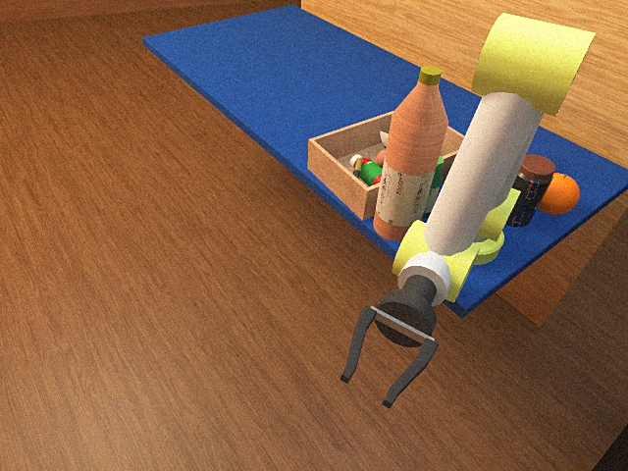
What distance separates pixel (87, 48) from the bottle at pixel (411, 157)? 3.039 m
Checking: how far is pixel (542, 187) from my camera right now? 0.774 m
Who is nearer to the camera, the jar at pixel (531, 188) or pixel (44, 108)? the jar at pixel (531, 188)
Tell me which of pixel (87, 48) and pixel (403, 222) sits nearer to the lens. pixel (403, 222)
Check whether the distance from the camera to the bottle at pixel (411, 157) is below 0.3 m. Return a boolean. false
Report the depth value at pixel (614, 402). 1.289 m
